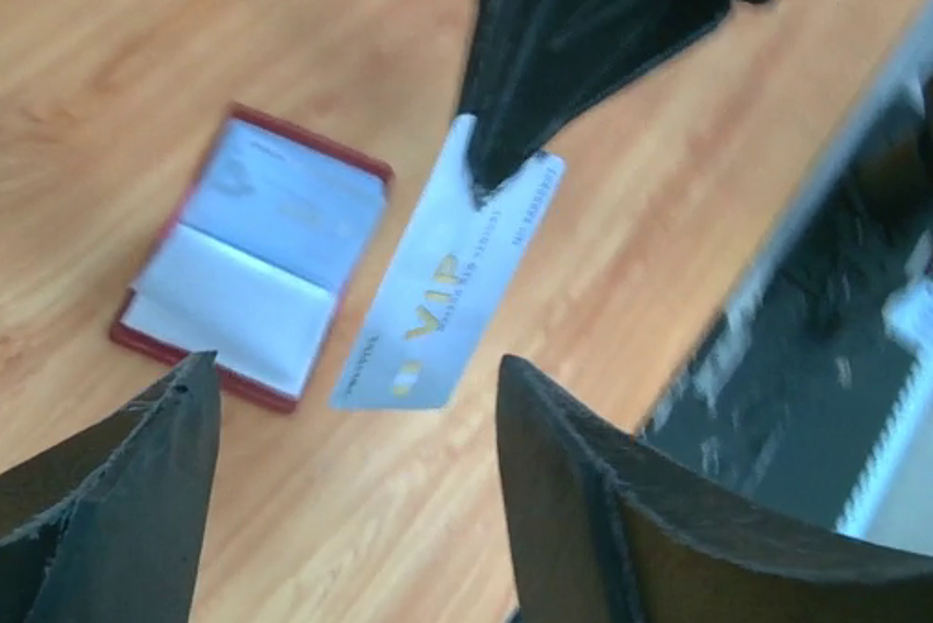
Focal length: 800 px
[request] When adding a border on one side to centre the red cover at column 265, row 396, which side gets the border, right or left? Answer in JSON.
[reply] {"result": "left"}
[request] If you cut the photo in half but wanted to keep the part of the red cover at column 265, row 396, which half would you keep, right or left? Answer in JSON.
[reply] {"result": "left"}
